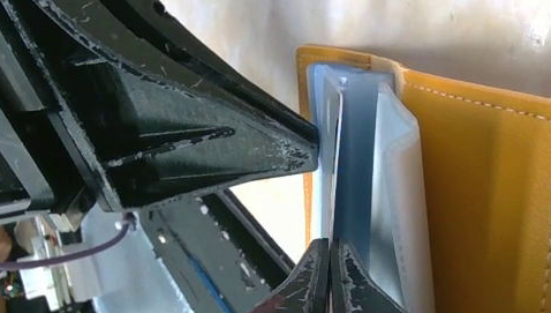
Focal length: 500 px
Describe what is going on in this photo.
A close-up view shows worn black gripper parts reaching in from the left and from below, next to an open, stitched item with translucent plastic sleeves inside. The item rests on a pale surface with a faint mottled pattern. A dark cable and some blurry background clutter can be seen at the lower left.
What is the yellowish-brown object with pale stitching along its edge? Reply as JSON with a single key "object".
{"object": "wallet or card holder"}
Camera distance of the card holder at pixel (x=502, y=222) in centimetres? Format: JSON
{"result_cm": 11.2}
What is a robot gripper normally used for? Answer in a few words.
Grasping and holding objects
